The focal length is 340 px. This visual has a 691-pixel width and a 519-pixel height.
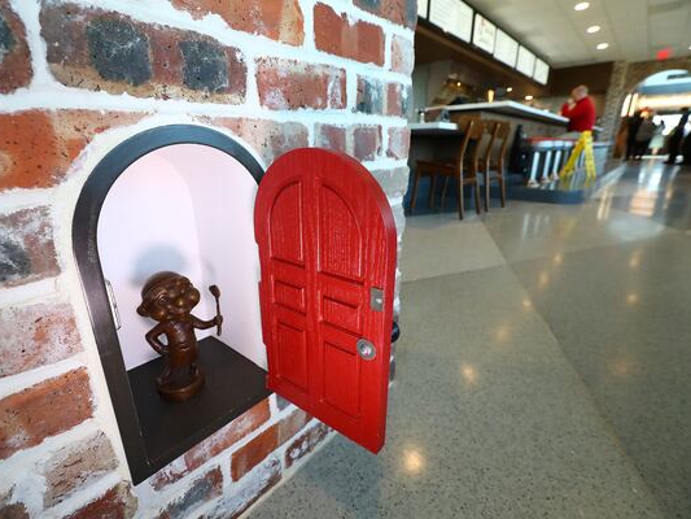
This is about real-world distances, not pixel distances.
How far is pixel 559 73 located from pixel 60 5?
10518 millimetres

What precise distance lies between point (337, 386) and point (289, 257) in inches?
9.3

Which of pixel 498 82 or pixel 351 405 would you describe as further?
pixel 498 82

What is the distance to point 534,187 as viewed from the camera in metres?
4.37

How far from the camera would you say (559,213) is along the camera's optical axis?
360 cm

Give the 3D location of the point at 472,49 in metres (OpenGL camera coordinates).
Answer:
(1.81, 3.00, -4.91)

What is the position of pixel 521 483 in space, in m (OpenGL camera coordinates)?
(0.42, -0.53, -0.82)

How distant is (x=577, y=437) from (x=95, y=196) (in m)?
1.23

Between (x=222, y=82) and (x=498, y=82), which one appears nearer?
(x=222, y=82)

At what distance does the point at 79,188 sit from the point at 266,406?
0.54 meters

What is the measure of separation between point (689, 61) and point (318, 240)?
11.9 meters

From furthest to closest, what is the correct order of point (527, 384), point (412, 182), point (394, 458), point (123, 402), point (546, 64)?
1. point (546, 64)
2. point (412, 182)
3. point (527, 384)
4. point (394, 458)
5. point (123, 402)

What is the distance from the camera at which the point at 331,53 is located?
64 cm

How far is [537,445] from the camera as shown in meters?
0.92

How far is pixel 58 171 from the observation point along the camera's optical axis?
0.38 meters

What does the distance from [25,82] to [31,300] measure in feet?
0.80

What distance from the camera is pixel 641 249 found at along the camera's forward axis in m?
2.48

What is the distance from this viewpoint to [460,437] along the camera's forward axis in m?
0.94

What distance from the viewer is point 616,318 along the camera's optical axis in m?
1.57

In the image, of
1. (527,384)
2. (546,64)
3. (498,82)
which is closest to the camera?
(527,384)

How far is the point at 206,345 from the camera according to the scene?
3.03 feet

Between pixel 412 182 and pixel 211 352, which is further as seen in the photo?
pixel 412 182

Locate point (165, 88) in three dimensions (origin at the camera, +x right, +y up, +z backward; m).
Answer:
(-0.25, 0.23, -0.45)
